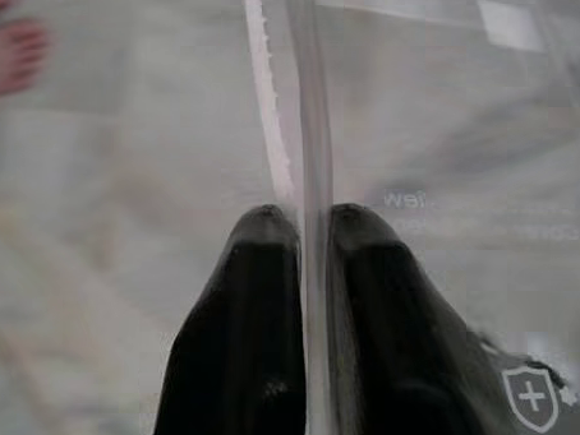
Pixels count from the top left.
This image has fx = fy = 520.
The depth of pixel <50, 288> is 84.5 centimetres.
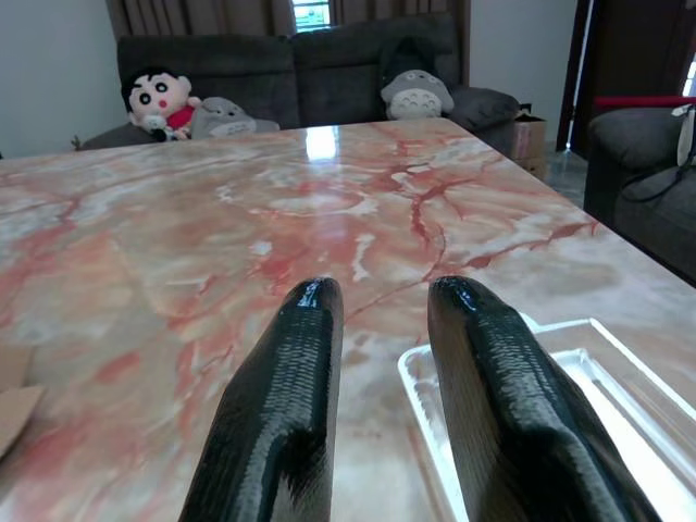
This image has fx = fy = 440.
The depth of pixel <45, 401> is 23.9 centimetres.
